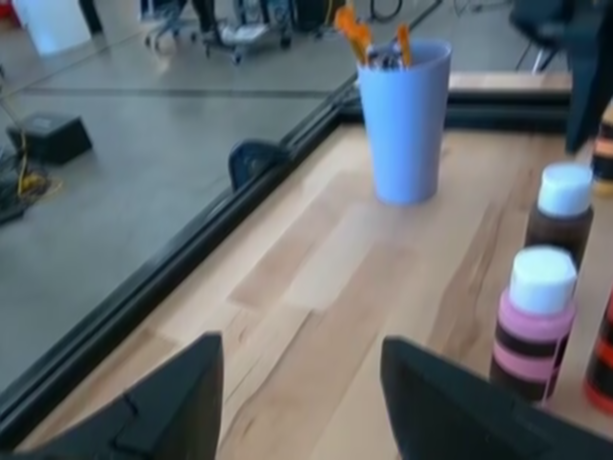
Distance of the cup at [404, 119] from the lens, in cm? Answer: Approximately 40.0 cm.
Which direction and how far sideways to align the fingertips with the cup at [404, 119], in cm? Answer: Roughly 10.9 cm right for the cup at [404, 119].
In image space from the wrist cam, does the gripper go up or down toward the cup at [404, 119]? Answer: Go up.
